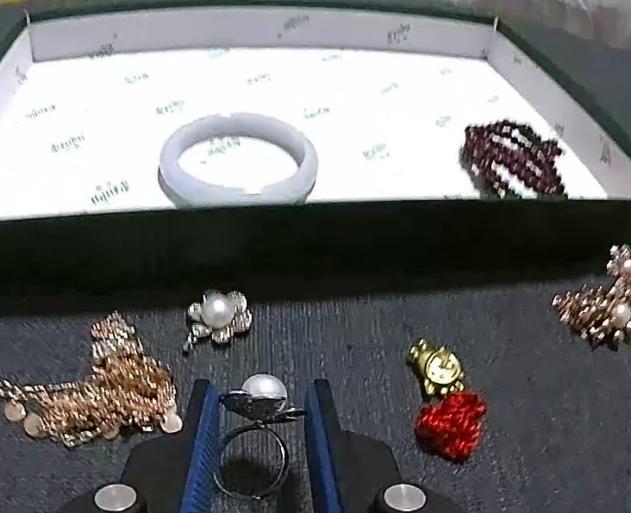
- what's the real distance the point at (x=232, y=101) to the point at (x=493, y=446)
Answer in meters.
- 0.213 m
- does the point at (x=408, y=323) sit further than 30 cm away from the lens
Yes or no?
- no
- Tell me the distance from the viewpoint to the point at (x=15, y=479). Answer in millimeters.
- 122 mm
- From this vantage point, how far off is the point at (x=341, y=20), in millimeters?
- 331 mm
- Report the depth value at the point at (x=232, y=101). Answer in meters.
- 0.275 m
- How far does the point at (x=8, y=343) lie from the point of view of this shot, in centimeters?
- 15.3 cm
